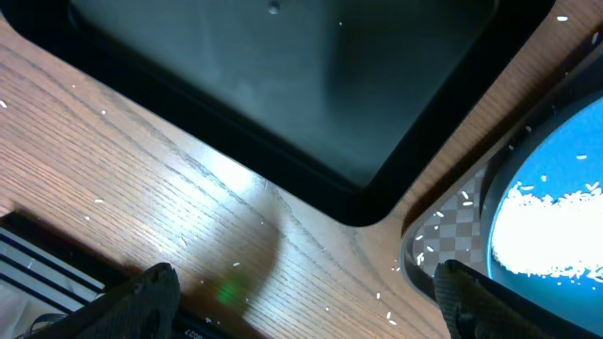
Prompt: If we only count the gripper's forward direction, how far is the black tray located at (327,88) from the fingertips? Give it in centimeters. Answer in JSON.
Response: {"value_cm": 14.8}

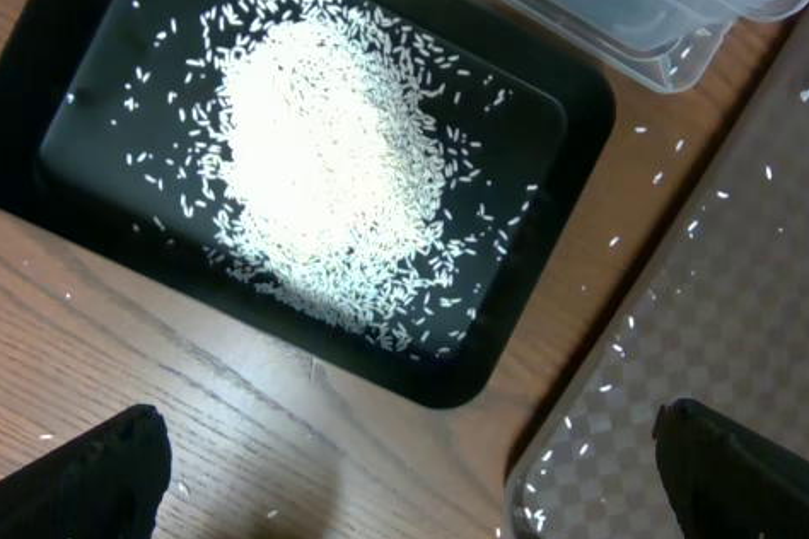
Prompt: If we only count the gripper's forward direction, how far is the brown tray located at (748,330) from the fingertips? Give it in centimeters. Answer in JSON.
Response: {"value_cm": 19.3}

